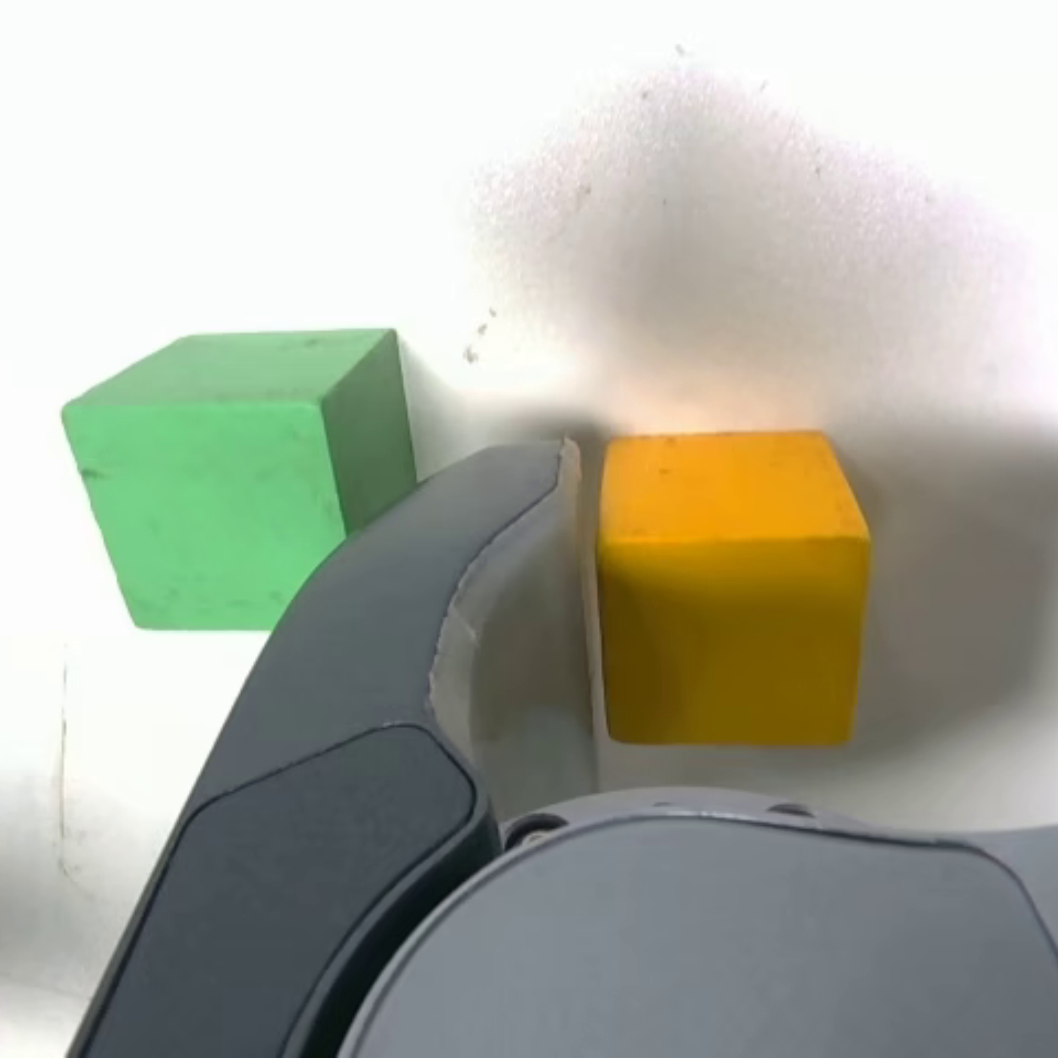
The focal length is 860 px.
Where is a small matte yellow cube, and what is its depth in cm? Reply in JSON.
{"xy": [730, 583], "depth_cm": 12.5}
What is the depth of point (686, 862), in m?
0.058
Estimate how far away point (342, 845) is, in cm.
6.7
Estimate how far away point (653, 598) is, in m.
0.127
